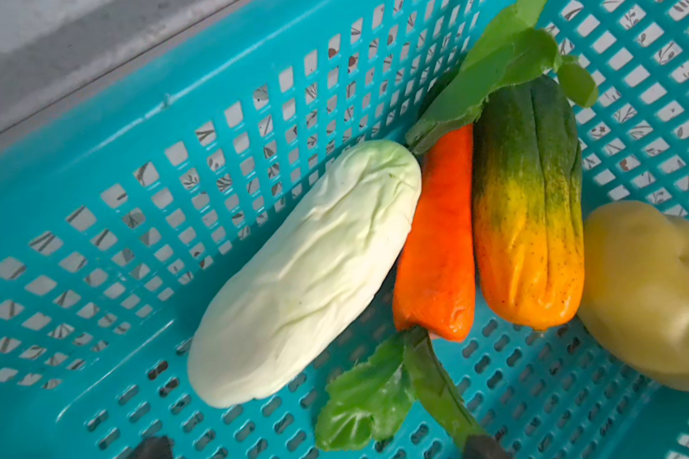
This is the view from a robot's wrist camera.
Operator: Whats the length of the white corn at (305, 276)
Reply in plain English.
Robot: Lengthwise, the white corn at (305, 276) comes in at around 12.9 centimetres.
Operator: Distance from the green-and-orange vegetable at (527, 206) to the white corn at (305, 276)? Reply in plain English.
Robot: The distance of the white corn at (305, 276) from the green-and-orange vegetable at (527, 206) is about 10.5 centimetres.
Operator: I want to know how far the yellow potato at (668, 295) is from the camera. Reply in plain English.
Robot: The camera sees the yellow potato at (668, 295) at a depth of 17.3 centimetres.
Operator: what depth is the green leaves at (364, 401) at
Reply in plain English.
Robot: The distance from the camera to the green leaves at (364, 401) is 17.6 centimetres.
